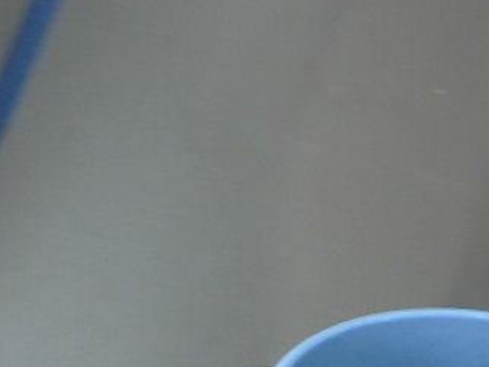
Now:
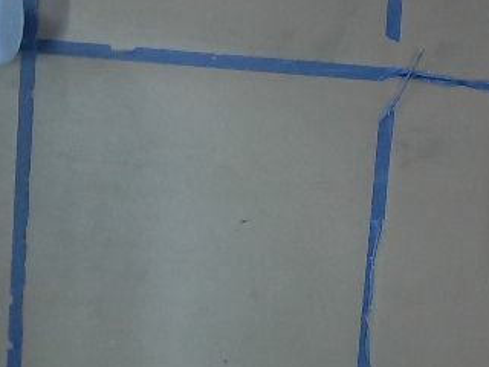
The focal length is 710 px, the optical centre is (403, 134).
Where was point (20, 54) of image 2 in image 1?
out of view
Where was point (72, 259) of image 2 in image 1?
out of view
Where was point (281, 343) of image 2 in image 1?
out of view
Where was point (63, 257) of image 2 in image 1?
out of view
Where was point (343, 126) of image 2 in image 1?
out of view
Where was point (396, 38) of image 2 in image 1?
out of view
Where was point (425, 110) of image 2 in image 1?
out of view
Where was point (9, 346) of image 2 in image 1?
out of view
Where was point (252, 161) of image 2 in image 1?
out of view
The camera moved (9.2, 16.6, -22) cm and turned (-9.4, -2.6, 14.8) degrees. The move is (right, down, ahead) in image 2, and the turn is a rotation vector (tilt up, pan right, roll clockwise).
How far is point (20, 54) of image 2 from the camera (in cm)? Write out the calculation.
Same point in image 1: out of view, so can't triangulate
Estimated depth ≈ 48.0 cm
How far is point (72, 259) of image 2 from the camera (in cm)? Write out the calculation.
Same point in image 1: out of view, so can't triangulate
Estimated depth ≈ 49.1 cm
